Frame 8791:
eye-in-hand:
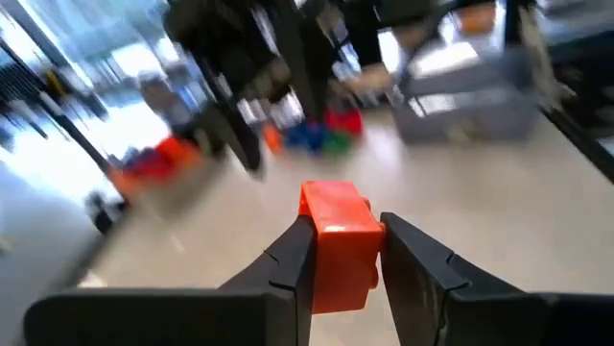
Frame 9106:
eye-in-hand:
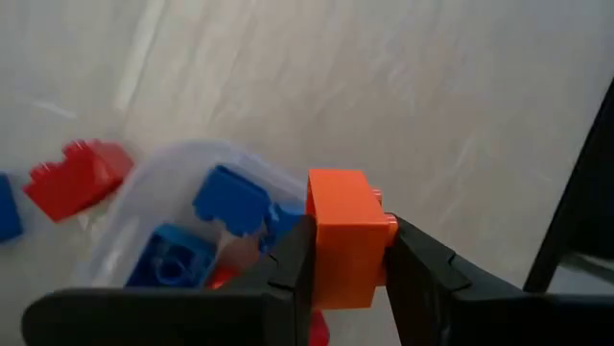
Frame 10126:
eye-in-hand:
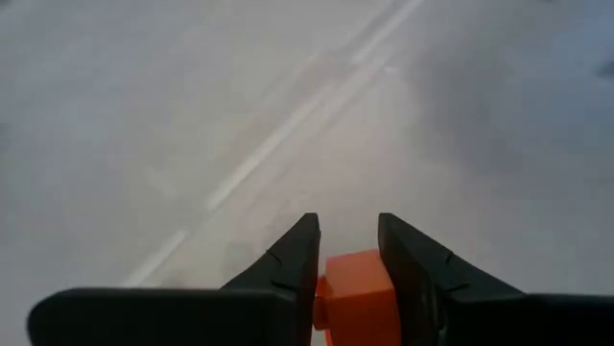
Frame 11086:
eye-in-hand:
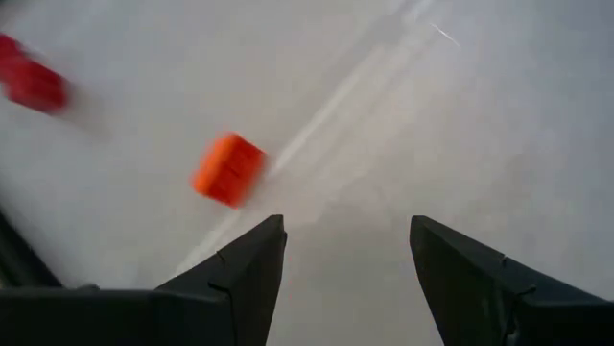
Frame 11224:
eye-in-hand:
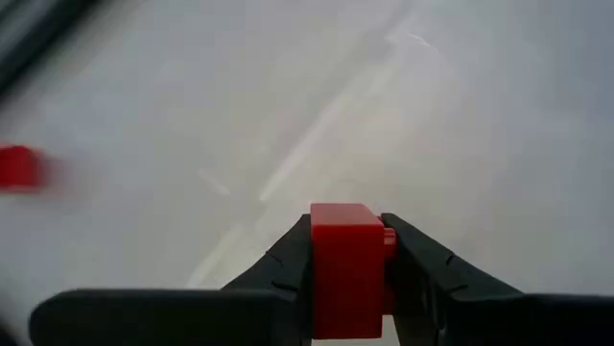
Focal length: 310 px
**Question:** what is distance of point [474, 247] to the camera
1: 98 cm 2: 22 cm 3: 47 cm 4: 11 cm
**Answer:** 2: 22 cm

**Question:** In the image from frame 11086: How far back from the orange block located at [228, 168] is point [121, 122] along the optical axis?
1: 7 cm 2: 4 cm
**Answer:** 2: 4 cm

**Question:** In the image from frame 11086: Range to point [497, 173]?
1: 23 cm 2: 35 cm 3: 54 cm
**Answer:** 1: 23 cm

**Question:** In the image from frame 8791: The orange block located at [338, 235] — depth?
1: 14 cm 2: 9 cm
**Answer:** 2: 9 cm

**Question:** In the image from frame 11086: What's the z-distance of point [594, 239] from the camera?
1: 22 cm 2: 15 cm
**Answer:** 1: 22 cm

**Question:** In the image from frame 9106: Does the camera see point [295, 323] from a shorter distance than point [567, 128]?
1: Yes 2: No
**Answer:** 1: Yes

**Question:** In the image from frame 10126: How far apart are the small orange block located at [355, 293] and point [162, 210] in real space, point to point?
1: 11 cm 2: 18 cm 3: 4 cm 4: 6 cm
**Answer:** 2: 18 cm

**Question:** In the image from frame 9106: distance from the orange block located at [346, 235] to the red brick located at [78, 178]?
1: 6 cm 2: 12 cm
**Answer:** 2: 12 cm

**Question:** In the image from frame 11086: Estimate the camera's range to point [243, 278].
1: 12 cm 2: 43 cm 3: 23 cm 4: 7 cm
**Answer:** 4: 7 cm

